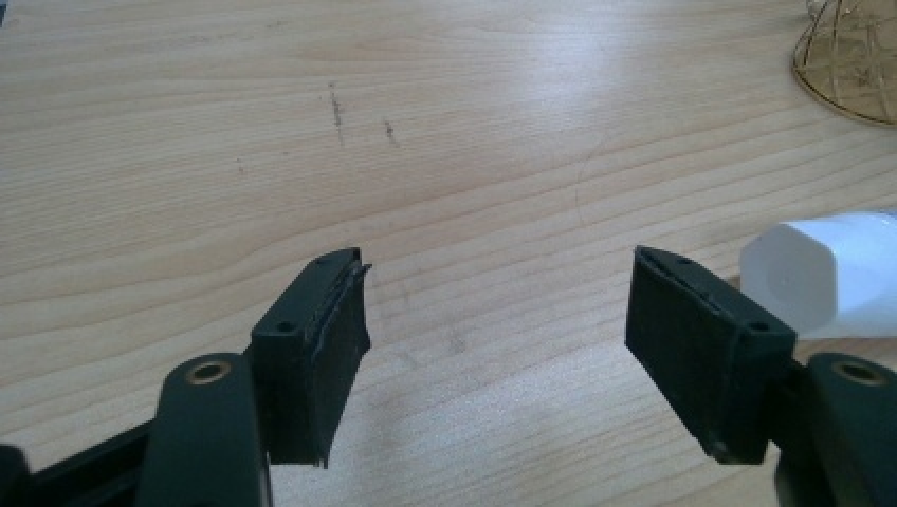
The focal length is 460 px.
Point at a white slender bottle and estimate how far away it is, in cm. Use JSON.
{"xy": [819, 260], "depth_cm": 13.1}
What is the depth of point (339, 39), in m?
0.238
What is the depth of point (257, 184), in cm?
18.7
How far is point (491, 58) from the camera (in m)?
0.233
